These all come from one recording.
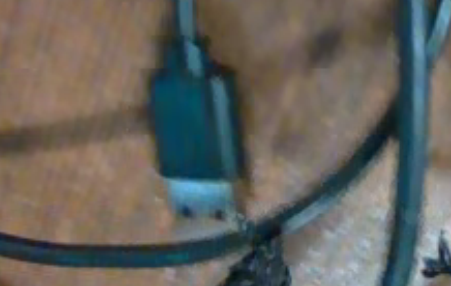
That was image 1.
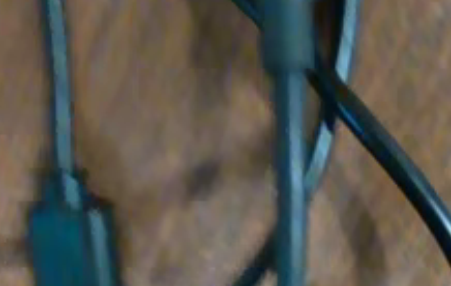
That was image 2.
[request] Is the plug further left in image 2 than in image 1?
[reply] yes
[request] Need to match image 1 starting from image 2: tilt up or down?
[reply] down
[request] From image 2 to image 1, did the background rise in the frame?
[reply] yes
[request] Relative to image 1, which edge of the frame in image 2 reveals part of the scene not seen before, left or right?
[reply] right
